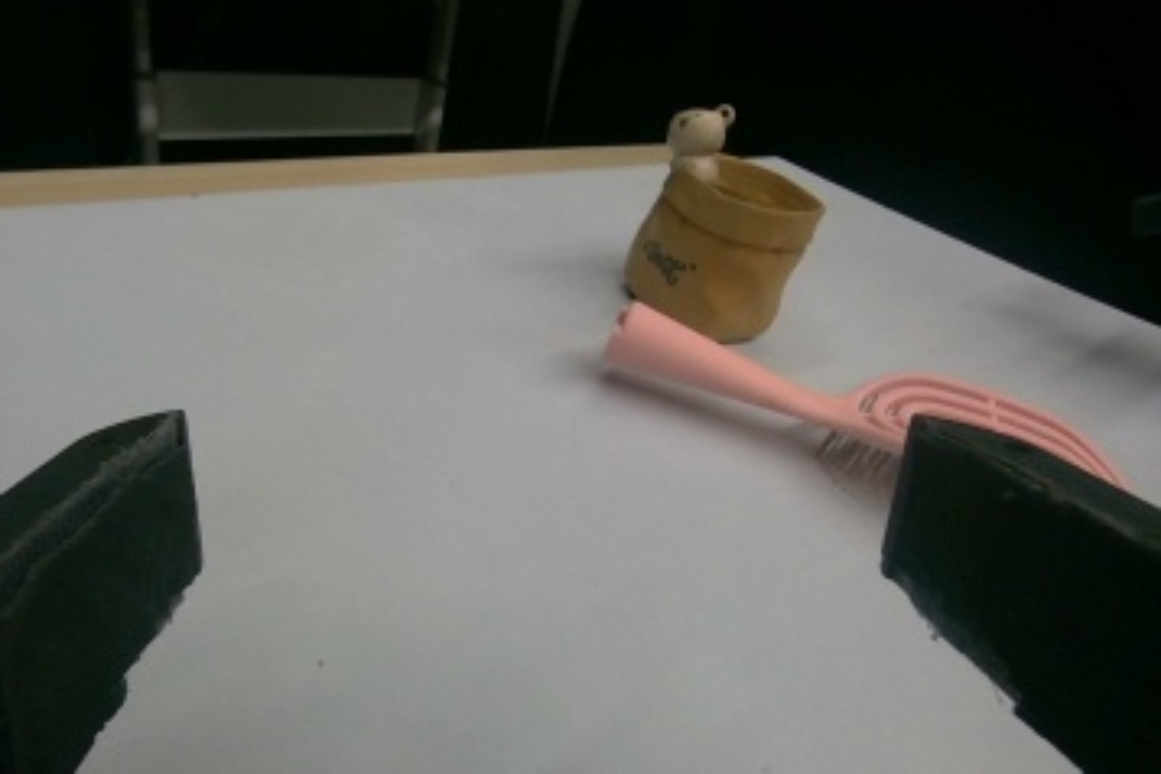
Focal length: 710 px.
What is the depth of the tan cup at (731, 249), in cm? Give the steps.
Actual size ≈ 7.6 cm
Edge pixels: (650, 209), (784, 276)
Size in pixels = √((784 − 650)² + (276 − 209)²) = 150 px
Depth = focal length × actual size / size in pixels = 710 × 7.6 / 150 = 36.0 cm
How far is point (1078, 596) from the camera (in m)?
0.07
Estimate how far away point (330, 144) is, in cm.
194.9
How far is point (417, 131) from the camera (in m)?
2.03
